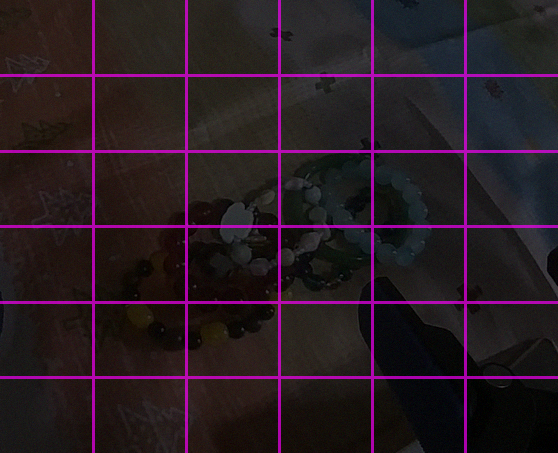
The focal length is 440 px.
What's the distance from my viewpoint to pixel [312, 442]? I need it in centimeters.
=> 20.7 cm
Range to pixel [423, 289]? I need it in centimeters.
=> 24.9 cm
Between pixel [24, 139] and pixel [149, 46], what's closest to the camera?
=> pixel [24, 139]
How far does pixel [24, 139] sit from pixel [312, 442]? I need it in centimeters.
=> 25.4 cm
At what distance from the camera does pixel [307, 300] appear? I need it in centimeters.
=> 23.9 cm
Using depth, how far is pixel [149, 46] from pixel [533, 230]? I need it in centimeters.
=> 30.8 cm
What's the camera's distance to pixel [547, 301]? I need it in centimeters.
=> 24.3 cm
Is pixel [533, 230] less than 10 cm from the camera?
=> no
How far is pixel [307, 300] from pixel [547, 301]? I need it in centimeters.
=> 16.0 cm
